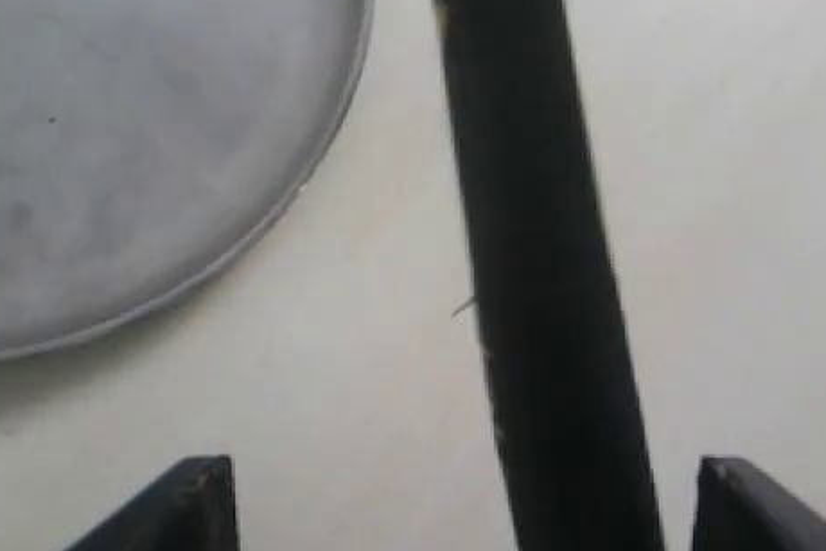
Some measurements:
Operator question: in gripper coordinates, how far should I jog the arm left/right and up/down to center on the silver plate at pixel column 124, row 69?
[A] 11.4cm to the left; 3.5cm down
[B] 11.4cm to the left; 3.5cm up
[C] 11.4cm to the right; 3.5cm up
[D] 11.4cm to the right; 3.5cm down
[B] 11.4cm to the left; 3.5cm up
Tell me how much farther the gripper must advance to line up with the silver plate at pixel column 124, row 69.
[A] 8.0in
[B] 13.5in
[A] 8.0in
